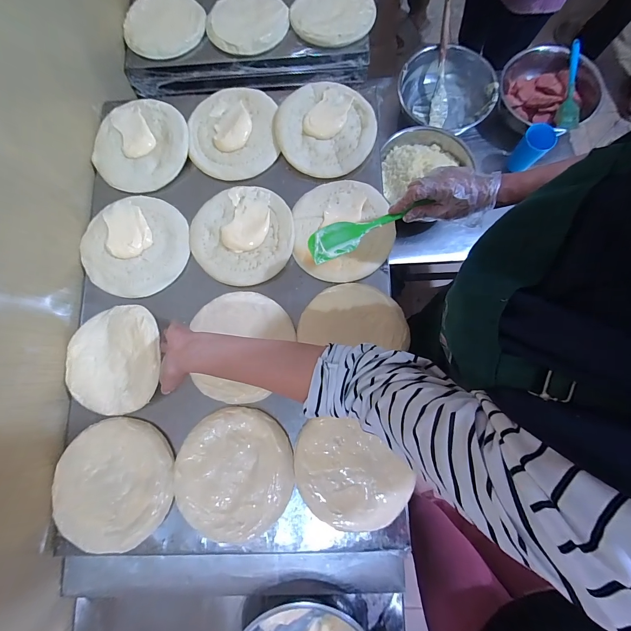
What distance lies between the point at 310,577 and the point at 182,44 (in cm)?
120.0

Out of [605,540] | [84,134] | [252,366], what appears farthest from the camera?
[84,134]

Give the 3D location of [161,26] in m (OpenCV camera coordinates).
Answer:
(-0.385, -0.722, 0.773)

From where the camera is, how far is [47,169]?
55.4cm

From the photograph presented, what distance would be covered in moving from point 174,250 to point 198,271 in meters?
0.064

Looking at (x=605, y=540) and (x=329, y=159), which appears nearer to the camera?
(x=605, y=540)

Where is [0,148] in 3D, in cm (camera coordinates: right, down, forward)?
(-48.3, -25.7, 47.3)

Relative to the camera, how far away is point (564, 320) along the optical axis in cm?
21.3

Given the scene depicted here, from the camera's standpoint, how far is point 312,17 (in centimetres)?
75.0

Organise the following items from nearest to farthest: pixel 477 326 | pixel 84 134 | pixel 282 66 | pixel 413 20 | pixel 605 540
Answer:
pixel 605 540 < pixel 477 326 < pixel 84 134 < pixel 282 66 < pixel 413 20

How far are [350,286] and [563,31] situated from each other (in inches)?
93.26

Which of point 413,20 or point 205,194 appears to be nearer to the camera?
point 205,194

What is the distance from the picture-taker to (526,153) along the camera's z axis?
839mm

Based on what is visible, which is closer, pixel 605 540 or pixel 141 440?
pixel 605 540

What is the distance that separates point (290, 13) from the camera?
0.762 m

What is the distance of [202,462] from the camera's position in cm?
52.9

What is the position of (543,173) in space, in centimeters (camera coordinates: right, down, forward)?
(31.7, -19.7, 42.9)

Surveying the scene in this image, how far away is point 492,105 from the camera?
32.68 inches

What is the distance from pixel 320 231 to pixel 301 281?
0.471 feet

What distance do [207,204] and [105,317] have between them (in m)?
0.292

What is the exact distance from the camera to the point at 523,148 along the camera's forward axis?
83.4 cm

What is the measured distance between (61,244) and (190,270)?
23.6 cm

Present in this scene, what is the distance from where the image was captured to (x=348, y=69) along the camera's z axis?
0.780 meters
